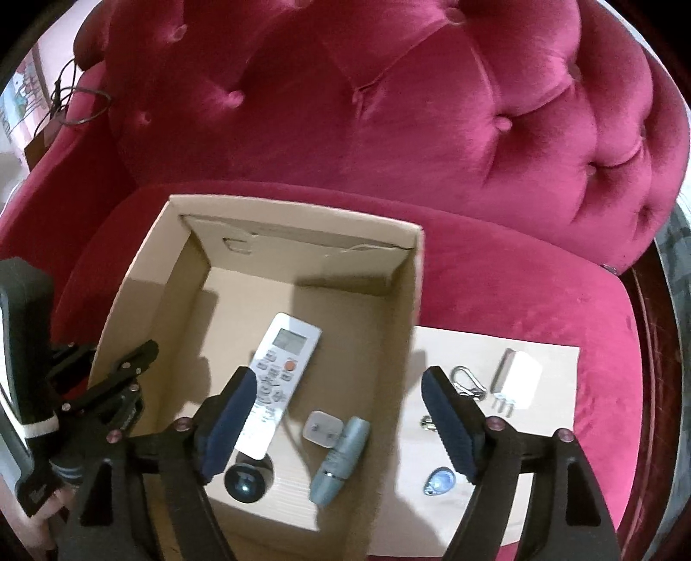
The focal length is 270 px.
Input: Distance, point 155,414 to point 451,172?
(a) 44.9 cm
(b) 20.8 cm
Output: (a) 44.9 cm
Input: Estimate how far from the lens point 347,110 is.
(a) 26.0 cm
(b) 85.8 cm
(c) 155.8 cm
(d) 47.3 cm
Output: (a) 26.0 cm
Input: How far is point 455,445 from me, looking through this camera?
(a) 2.2 cm
(b) 7.3 cm
(c) 4.9 cm
(d) 3.3 cm
Output: (b) 7.3 cm
Input: Of the two, point 194,196 and point 184,153, which one is farther back?
(a) point 184,153
(b) point 194,196
Output: (a) point 184,153
Input: the depth at point 451,172?
(a) 30.2 cm
(b) 63.6 cm
Output: (a) 30.2 cm
